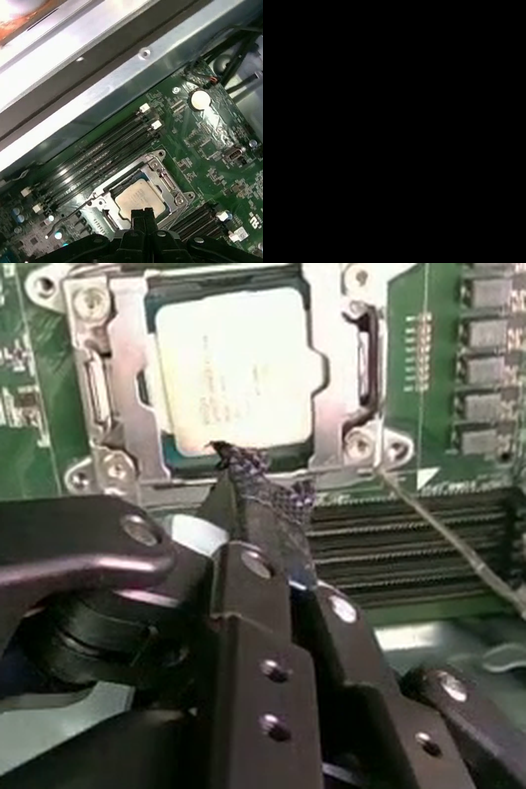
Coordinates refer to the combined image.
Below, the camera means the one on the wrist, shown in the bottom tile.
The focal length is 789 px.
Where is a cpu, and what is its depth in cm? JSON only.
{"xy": [232, 369], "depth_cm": 20.9}
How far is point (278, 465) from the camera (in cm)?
22.8
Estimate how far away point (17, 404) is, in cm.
22.2
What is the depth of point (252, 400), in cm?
21.4
